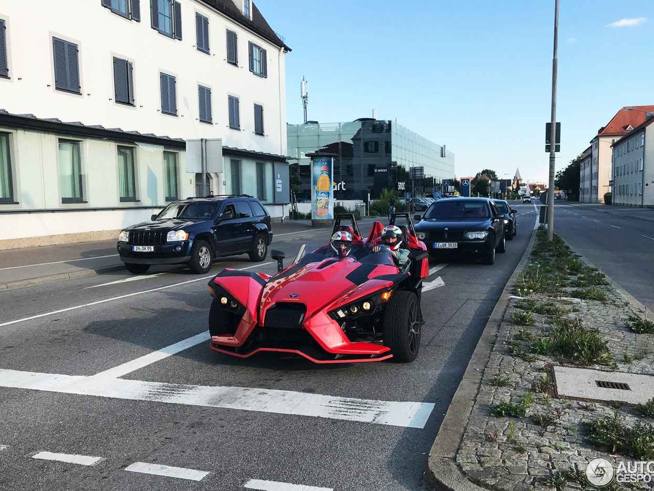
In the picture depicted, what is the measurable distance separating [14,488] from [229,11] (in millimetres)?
30434

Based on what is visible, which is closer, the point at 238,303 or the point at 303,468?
the point at 303,468

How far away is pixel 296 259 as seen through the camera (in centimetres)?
666

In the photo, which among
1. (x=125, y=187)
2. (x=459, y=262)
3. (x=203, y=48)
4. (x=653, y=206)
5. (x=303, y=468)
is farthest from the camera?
(x=653, y=206)

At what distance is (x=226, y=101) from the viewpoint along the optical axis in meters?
30.3

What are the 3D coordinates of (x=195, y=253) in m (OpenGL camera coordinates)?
(-2.90, -0.18, -12.54)

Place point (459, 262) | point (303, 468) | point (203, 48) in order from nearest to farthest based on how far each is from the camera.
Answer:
point (303, 468), point (459, 262), point (203, 48)

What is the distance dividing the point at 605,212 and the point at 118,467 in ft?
178

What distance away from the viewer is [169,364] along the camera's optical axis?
545cm

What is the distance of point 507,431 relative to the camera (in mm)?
3520

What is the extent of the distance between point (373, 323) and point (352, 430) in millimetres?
1686

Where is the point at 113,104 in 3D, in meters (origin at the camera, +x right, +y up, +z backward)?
(-8.30, 5.48, -21.98)

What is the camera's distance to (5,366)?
5.45 metres

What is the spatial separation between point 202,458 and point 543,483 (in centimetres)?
193

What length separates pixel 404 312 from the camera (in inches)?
203

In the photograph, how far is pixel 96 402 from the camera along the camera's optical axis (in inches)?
173

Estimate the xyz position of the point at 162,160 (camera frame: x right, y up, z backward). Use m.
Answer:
(-7.28, 3.77, -25.03)

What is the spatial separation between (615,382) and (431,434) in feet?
5.69

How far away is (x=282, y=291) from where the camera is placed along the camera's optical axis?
5.20 meters

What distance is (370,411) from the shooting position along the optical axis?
4.16m

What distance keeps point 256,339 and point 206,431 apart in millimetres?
1310

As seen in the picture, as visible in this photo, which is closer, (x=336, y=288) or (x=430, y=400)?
(x=430, y=400)

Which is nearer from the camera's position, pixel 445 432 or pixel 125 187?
pixel 445 432
